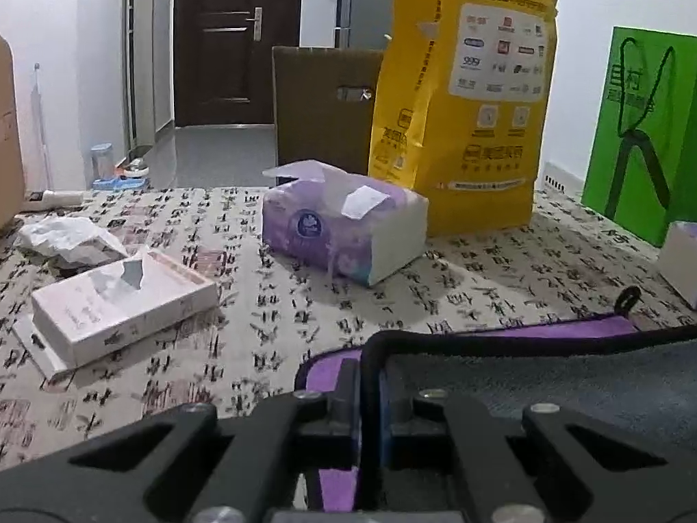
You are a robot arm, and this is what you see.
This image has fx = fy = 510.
[request] Smaller in real life: the yellow bag at column 476, row 117 or the purple tissue box at column 346, row 223?
[reply] purple tissue box
[request] Suppose the green bag at column 658, row 131 doesn't move. Would the towel at column 613, row 391 have to travel farther from the camera or closer to the camera to reach it?
[reply] farther
[request] Where the yellow bag at column 476, row 117 is the reference, is the purple tissue box at column 346, row 223 right or left of it in the photo?
[reply] left
[request] In image coordinates, is the purple tissue box at column 346, row 223 located right or left of the green bag at column 658, row 131?
[reply] left
